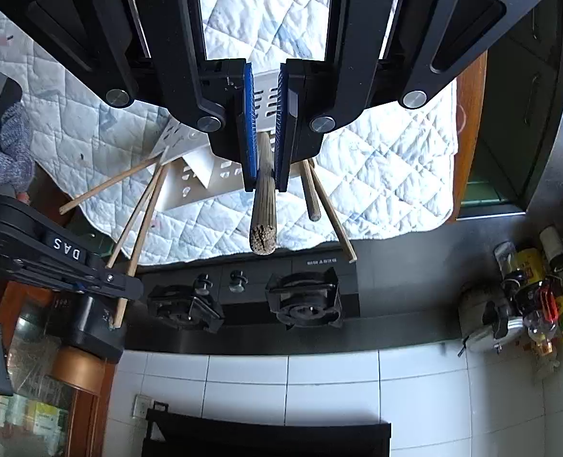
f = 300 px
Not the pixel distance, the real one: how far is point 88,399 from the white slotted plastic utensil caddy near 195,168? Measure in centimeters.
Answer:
129.4
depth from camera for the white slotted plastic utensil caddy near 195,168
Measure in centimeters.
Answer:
31.3
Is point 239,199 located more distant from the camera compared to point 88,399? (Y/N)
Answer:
N
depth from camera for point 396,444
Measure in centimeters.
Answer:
71.5
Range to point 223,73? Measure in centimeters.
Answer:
7.1
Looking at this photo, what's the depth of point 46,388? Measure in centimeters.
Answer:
80.4
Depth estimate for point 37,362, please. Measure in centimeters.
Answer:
80.8
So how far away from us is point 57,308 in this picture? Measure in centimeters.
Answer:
82.9
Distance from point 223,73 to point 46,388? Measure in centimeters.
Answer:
138.3
